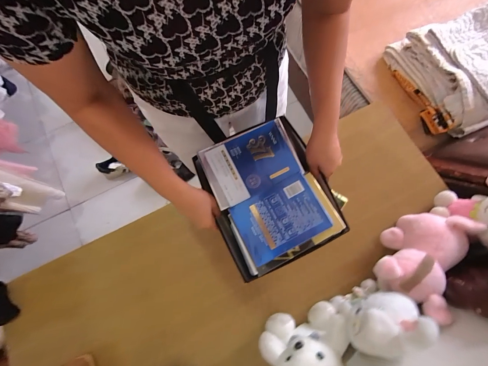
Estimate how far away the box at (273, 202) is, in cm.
46.6
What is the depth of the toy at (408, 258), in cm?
54.0
